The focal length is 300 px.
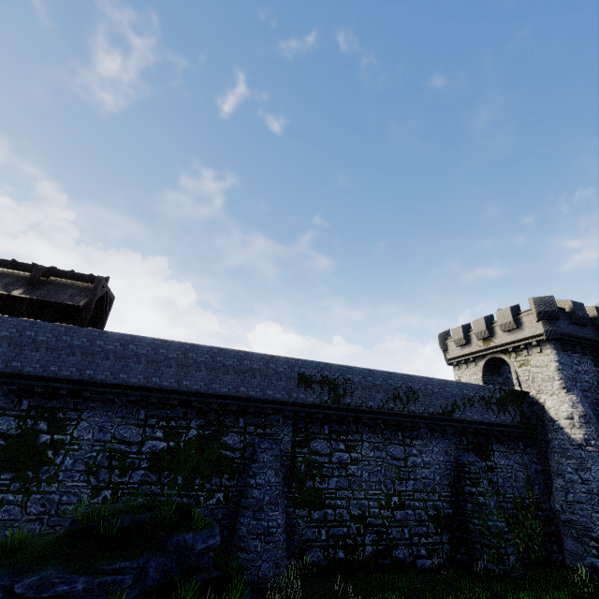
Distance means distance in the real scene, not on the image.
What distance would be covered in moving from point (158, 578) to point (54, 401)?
31.1 ft

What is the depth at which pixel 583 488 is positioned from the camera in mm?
18109

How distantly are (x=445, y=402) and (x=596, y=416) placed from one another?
1043cm

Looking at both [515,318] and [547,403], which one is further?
[515,318]

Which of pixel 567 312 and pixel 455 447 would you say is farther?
pixel 567 312

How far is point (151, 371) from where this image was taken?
1550 centimetres

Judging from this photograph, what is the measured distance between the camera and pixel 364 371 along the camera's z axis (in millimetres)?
19250

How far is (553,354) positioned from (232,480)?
23.4 m

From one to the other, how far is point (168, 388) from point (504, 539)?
65.3 feet

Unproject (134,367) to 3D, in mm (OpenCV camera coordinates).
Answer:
(-8454, 3473, 15328)

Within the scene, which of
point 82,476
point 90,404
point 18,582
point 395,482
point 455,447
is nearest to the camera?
point 18,582

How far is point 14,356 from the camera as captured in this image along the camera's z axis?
1398 centimetres

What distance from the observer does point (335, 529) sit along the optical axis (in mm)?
15789

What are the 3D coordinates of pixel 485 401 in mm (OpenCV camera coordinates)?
(13182, 7271, 21250)

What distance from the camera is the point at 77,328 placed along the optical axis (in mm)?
15211

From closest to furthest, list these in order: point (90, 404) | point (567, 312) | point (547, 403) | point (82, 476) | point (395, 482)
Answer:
1. point (82, 476)
2. point (90, 404)
3. point (395, 482)
4. point (547, 403)
5. point (567, 312)

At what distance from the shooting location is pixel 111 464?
13969mm

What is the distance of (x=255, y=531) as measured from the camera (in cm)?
1346

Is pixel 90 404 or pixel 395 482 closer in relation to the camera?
pixel 90 404

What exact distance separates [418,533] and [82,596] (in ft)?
53.4

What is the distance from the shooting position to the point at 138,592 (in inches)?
345

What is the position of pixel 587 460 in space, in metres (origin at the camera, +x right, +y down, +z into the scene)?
(17.75, 9.96, 18.47)

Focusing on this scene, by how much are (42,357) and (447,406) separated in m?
23.4
